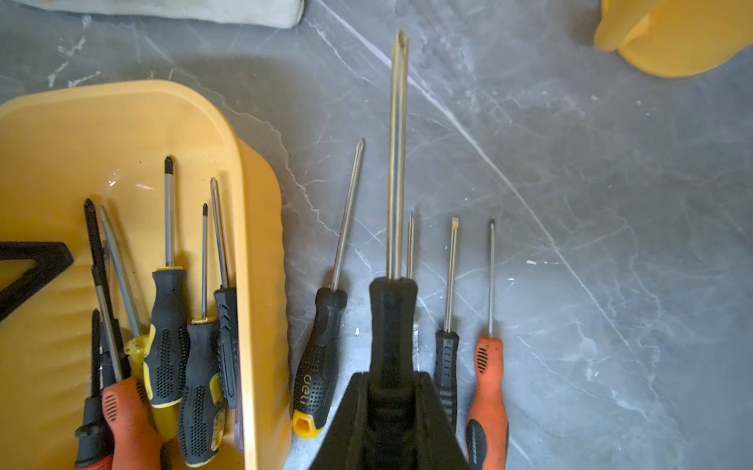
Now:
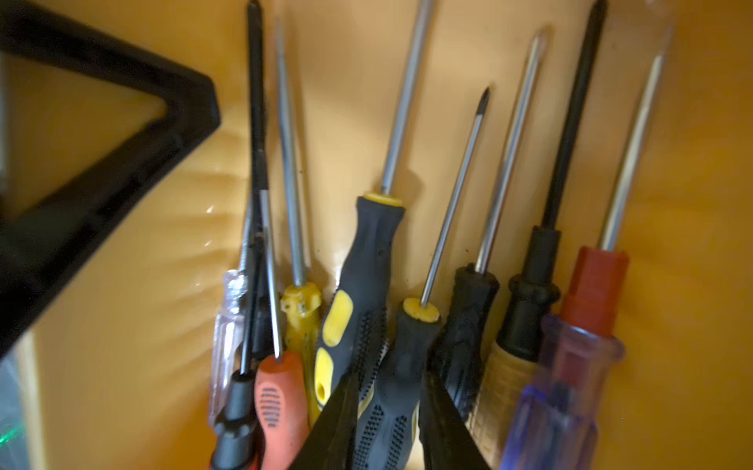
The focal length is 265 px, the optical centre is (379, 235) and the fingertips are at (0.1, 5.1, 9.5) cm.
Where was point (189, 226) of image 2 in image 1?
[63, 320]
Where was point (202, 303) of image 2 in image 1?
[77, 371]
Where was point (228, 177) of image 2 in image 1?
[88, 288]
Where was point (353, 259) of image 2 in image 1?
[155, 304]
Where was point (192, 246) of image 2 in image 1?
[68, 332]
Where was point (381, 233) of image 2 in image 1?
[167, 285]
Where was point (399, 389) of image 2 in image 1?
[193, 369]
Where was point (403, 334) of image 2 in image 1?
[191, 336]
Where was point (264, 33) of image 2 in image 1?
[96, 213]
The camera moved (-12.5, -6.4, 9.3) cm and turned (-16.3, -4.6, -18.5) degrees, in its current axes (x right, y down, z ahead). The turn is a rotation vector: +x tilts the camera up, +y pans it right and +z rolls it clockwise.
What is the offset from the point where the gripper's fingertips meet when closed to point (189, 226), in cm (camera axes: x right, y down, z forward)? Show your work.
In image 1: (63, 320)
Lens distortion: small
Corrected for the turn = (63, 320) rotated by (16.3, 4.6, 18.5) degrees = (111, 148)
Shift in x = 111 - 189 = -78 px
Pixels from centre = 111 - 379 = -268 px
Depth = (focal length * move right - pixels from centre * move ahead) / shift = (265 * (-12.5) - (-268) * 9.3) / (-78) = (-3312.5 - (-2492.4)) / (-78) = -820.1 / (-78) = 10.5 cm
Right of the camera = (x - centre x) * depth / focal length = (189 - 379) * 10.5 / 265 = -7.5 cm
Down from the camera = (y - centre y) * depth / focal length = (226 - 235) * 10.5 / 265 = -0.4 cm
From the fingertips = (right, down, depth) - fingertips = (-7.5, -0.4, 10.5) - (0.1, 5.1, 9.5) = (-7.6, -5.5, 1.0) cm
If I closed now, would that point be between the fingertips? no
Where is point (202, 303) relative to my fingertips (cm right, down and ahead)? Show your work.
In image 1: (77, 371)
Lens distortion: small, but non-square pixels can throw off triangulation
Estimated depth ≈ 10.7 cm
Right of the camera ≈ -7.2 cm
Down from the camera ≈ 2.6 cm
From the fingertips = (right, down, depth) - fingertips = (-7.2, 2.6, 10.7) - (0.1, 5.1, 9.5) = (-7.3, -2.5, 1.2) cm
If I closed now, would that point be between the fingertips? no
